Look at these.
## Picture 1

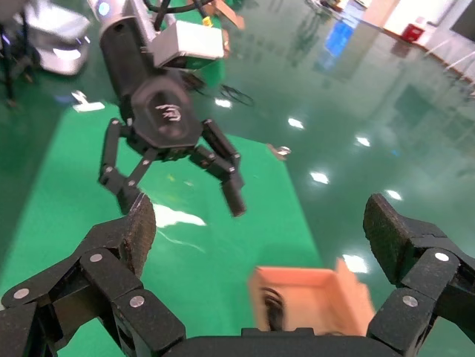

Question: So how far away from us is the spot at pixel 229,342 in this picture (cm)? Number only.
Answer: 6.7

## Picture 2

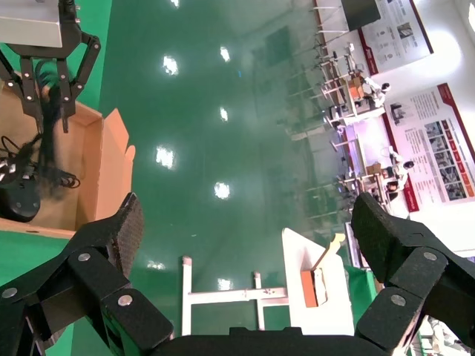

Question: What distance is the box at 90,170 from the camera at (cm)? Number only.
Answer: 60.0

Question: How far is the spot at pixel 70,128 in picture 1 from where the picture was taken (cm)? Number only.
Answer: 72.0

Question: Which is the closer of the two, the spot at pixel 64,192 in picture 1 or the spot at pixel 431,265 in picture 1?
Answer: spot at pixel 431,265 in picture 1

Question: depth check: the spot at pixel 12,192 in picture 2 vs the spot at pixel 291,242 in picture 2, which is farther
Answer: spot at pixel 291,242 in picture 2

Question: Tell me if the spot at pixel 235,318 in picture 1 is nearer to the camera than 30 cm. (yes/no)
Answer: No.

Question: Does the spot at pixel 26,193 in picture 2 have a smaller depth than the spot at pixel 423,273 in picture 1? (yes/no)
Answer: No.

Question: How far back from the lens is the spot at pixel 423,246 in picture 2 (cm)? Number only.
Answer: 10.8

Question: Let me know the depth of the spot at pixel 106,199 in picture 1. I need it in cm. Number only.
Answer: 61.8

